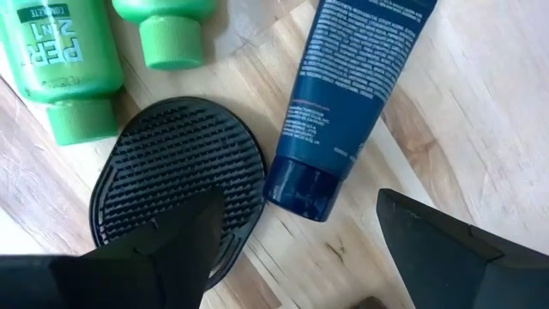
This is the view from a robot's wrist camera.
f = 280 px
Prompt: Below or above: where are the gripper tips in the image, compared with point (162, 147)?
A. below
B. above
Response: A. below

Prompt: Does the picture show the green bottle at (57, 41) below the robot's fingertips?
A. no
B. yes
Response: A. no

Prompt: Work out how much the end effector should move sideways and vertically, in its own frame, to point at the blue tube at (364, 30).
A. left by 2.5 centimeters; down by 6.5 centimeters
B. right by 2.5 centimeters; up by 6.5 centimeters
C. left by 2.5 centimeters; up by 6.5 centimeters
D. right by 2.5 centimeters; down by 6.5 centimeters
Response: B. right by 2.5 centimeters; up by 6.5 centimeters

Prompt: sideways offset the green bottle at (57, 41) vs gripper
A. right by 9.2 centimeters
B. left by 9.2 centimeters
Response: B. left by 9.2 centimeters

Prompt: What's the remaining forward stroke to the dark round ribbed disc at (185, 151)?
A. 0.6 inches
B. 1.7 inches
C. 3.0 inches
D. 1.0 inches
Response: D. 1.0 inches

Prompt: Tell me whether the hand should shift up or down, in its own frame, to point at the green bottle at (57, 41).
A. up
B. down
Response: A. up

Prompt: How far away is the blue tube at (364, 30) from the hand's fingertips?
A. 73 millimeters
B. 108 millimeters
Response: A. 73 millimeters

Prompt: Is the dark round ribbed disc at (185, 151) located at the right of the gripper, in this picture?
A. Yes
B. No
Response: B. No

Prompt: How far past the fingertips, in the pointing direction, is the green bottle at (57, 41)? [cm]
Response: 1.4 centimeters

